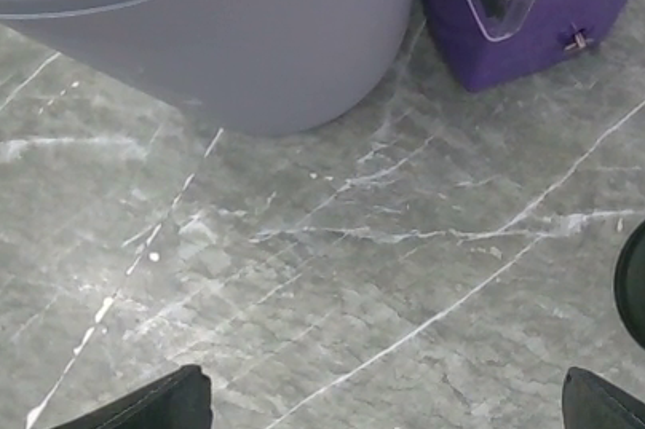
Exercise: find the lateral displacement from the fingertips to the bin at (x=203, y=2). I need it in millimeters. left by 55
The bin at (x=203, y=2) — how far ahead of the fingertips along the approach axis, in millimeters? 102
